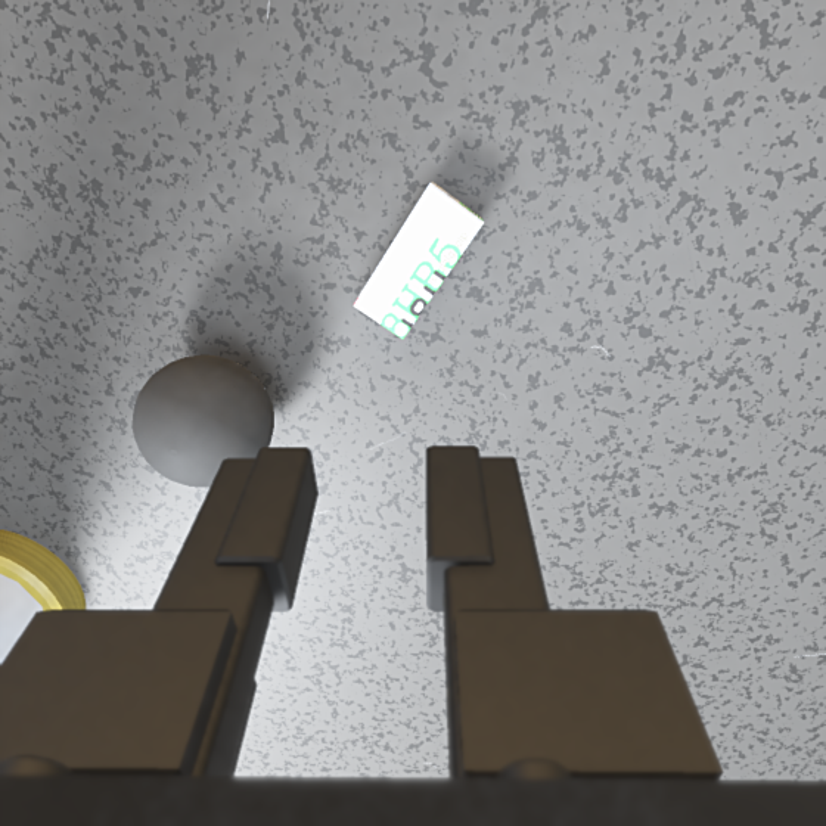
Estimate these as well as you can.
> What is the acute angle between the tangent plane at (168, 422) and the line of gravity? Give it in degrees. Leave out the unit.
66
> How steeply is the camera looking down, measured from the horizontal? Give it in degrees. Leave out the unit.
65
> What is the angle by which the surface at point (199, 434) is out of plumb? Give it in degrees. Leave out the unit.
65
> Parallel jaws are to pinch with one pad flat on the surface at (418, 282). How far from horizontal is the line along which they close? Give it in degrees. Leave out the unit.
90
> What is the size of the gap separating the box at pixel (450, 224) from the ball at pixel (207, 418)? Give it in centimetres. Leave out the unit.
5.3
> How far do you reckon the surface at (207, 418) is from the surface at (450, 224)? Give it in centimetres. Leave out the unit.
11.7
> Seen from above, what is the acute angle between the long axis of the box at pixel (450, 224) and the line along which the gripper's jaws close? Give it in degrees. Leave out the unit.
55
